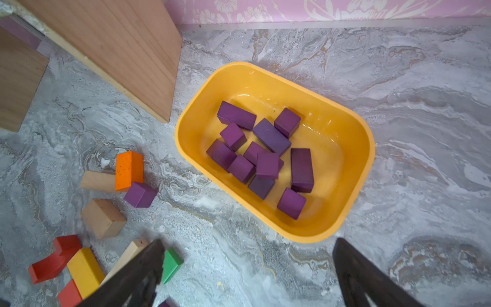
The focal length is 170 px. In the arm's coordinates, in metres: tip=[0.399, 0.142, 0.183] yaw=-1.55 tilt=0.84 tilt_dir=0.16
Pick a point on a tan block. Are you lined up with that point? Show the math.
Tan block: pixel (103, 218)
Where the gripper would land if lowered vertically: (264, 231)
Gap right in the image ≈ -0.250 m
Gap up in the image ≈ 0.016 m
Image right, in the arm's axes = (cos(yaw), sin(yaw)) = (cos(-1.55), sin(-1.55)) = (0.021, -1.000)
Image up, in the arm's axes = (-sin(yaw), cos(yaw)) = (1.000, 0.021)
Move = gap right × image right + gap up × image up = -0.250 × (0.021, -1.000) + 0.016 × (1.000, 0.021) = (0.011, 0.250) m
New position = tip + move = (0.399, 0.142) + (0.011, 0.250) = (0.410, 0.392) m
Distance to move = √(0.011² + 0.250²) = 0.250 m
Lined up (within 0.02 m)? 0.250 ≥ 0.02, so no
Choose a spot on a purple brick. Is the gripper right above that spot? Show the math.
Purple brick: pixel (268, 134)
Where the gripper would land if lowered vertically: (264, 231)
Gap right in the image ≈ 0.012 m
Gap up in the image ≈ 0.133 m
Image right, in the arm's axes = (cos(yaw), sin(yaw)) = (cos(-1.55), sin(-1.55)) = (0.021, -1.000)
Image up, in the arm's axes = (-sin(yaw), cos(yaw)) = (1.000, 0.021)
Move = gap right × image right + gap up × image up = 0.012 × (0.021, -1.000) + 0.133 × (1.000, 0.021) = (0.133, -0.009) m
New position = tip + move = (0.399, 0.142) + (0.133, -0.009) = (0.532, 0.133) m
Distance to move = √(0.133² + (-0.009)²) = 0.133 m
Lined up (within 0.02 m)? 0.133 ≥ 0.02, so no
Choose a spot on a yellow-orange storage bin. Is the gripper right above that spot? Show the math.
Yellow-orange storage bin: pixel (333, 131)
Where the gripper would land if lowered vertically: (264, 231)
Gap right in the image ≈ 0.108 m
Gap up in the image ≈ 0.130 m
Image right, in the arm's axes = (cos(yaw), sin(yaw)) = (cos(-1.55), sin(-1.55)) = (0.021, -1.000)
Image up, in the arm's axes = (-sin(yaw), cos(yaw)) = (1.000, 0.021)
Move = gap right × image right + gap up × image up = 0.108 × (0.021, -1.000) + 0.130 × (1.000, 0.021) = (0.132, -0.105) m
New position = tip + move = (0.399, 0.142) + (0.132, -0.105) = (0.531, 0.037) m
Distance to move = √(0.132² + (-0.105)²) = 0.169 m
Lined up (within 0.02 m)? 0.169 ≥ 0.02, so no
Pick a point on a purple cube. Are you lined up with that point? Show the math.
Purple cube: pixel (231, 113)
Where the gripper would land if lowered vertically: (264, 231)
Gap right in the image ≈ -0.049 m
Gap up in the image ≈ 0.173 m
Image right, in the arm's axes = (cos(yaw), sin(yaw)) = (cos(-1.55), sin(-1.55)) = (0.021, -1.000)
Image up, in the arm's axes = (-sin(yaw), cos(yaw)) = (1.000, 0.021)
Move = gap right × image right + gap up × image up = -0.049 × (0.021, -1.000) + 0.173 × (1.000, 0.021) = (0.172, 0.053) m
New position = tip + move = (0.399, 0.142) + (0.172, 0.053) = (0.571, 0.195) m
Distance to move = √(0.172² + 0.053²) = 0.180 m
Lined up (within 0.02 m)? 0.180 ≥ 0.02, so no
